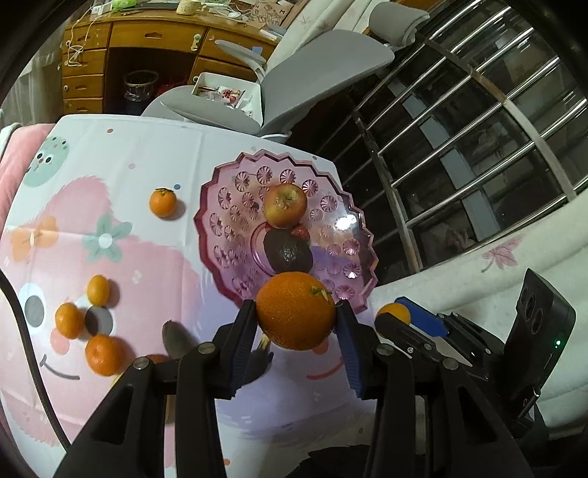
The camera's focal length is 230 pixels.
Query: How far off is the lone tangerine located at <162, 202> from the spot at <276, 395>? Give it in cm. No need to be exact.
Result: 29
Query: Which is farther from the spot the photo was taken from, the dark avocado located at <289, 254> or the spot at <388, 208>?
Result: spot at <388, 208>
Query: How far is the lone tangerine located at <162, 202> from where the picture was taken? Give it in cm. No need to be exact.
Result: 26
